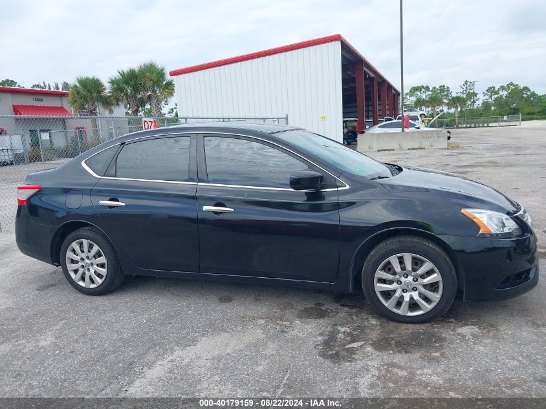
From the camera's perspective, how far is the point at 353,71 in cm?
2928

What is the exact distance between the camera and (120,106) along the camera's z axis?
32164 mm

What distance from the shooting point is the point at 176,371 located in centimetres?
299

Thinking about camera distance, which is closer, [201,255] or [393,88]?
[201,255]

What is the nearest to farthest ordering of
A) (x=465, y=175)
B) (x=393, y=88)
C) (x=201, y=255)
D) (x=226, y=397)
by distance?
1. (x=226, y=397)
2. (x=201, y=255)
3. (x=465, y=175)
4. (x=393, y=88)

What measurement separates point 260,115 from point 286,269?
2093 cm

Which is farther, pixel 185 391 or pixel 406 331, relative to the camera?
pixel 406 331

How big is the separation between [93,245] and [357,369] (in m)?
2.76

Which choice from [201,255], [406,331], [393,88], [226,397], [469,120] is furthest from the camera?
[469,120]

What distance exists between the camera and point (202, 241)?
3920mm

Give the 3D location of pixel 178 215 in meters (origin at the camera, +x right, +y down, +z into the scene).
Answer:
(-0.82, 0.10, 3.95)

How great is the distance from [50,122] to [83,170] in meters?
28.4

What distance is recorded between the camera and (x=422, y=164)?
14.5 meters

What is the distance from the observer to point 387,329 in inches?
134

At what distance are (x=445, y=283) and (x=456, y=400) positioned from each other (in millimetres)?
982

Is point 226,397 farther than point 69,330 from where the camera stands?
No

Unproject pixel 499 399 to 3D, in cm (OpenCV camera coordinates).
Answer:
(126, 108, 251)

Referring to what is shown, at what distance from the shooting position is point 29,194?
4588 millimetres

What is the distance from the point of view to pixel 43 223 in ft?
14.7

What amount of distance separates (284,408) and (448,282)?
1560 mm

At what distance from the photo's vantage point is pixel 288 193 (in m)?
3.68

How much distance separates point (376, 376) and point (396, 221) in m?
1.14

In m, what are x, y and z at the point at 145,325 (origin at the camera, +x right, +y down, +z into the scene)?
(-1.05, 1.00, 3.73)
